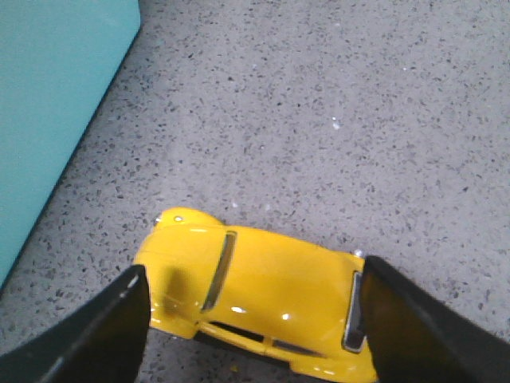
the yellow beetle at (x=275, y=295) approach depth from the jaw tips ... 0.01 meters
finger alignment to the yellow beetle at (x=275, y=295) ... right 0.00 meters / down 0.01 meters
